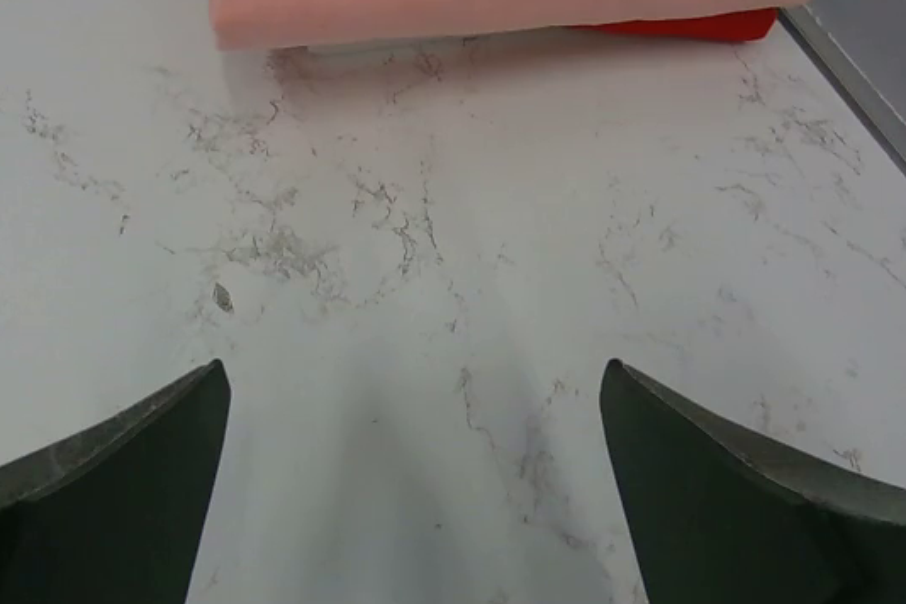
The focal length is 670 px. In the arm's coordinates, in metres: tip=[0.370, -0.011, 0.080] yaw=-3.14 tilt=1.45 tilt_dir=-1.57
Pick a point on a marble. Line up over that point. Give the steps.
Marble: pixel (416, 238)
Spot straight below the gripper: (416, 478)
Error right in the image ≈ 0.001 m
Error up in the image ≈ 0.092 m
Image right, in the arm's axes = (cos(yaw), sin(yaw)) = (cos(-3.14), sin(-3.14)) = (-1.000, -0.002)
Image up, in the arm's axes = (-sin(yaw), cos(yaw)) = (0.002, -1.000)
Move = error right × image right + error up × image up = 0.001 × (-1.000, -0.002) + 0.092 × (0.002, -1.000) = (-0.001, -0.092) m
Goal = tip + move = (0.370, -0.011) + (-0.001, -0.092) = (0.369, -0.103) m
Distance to move = √((-0.001)² + (-0.092)²) = 0.092 m
Already lined up (within 0.02 m)? 0.092 ≥ 0.02, so no
